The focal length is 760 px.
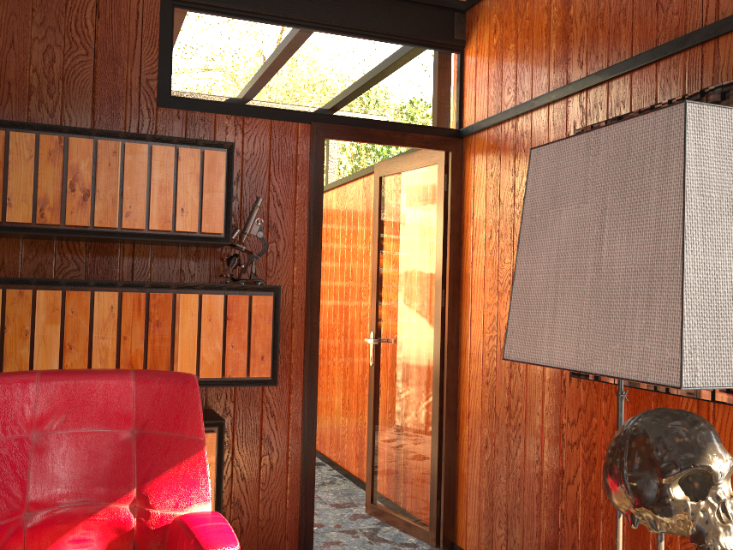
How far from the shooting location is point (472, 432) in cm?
340

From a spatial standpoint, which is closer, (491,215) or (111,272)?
(111,272)

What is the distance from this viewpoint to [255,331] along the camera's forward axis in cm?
290

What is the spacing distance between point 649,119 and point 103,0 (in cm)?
279

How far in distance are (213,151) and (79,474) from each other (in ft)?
4.37

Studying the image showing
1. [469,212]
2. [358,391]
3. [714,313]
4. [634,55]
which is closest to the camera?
[714,313]

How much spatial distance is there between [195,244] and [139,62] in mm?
786

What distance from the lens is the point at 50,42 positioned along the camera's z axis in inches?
117

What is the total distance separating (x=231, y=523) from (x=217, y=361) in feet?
2.57

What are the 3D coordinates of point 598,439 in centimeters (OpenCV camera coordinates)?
(79, 56, 258)

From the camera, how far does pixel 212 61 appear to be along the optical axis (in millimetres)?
3202

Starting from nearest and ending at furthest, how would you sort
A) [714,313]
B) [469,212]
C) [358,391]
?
[714,313]
[469,212]
[358,391]

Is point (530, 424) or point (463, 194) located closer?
point (530, 424)

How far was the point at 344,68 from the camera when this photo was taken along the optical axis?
11.2ft

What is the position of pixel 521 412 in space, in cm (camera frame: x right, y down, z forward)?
(62, 55, 303)

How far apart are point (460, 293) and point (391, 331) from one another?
0.57 metres

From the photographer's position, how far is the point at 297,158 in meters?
3.30

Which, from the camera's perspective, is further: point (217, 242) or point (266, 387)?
point (266, 387)

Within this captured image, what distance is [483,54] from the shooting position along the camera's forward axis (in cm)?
343

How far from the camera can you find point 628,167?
2.60 ft

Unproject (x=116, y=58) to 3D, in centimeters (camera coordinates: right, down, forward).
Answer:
(-100, -86, 304)

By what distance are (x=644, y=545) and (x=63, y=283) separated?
2119mm

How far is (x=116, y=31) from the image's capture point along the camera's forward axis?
3046 millimetres
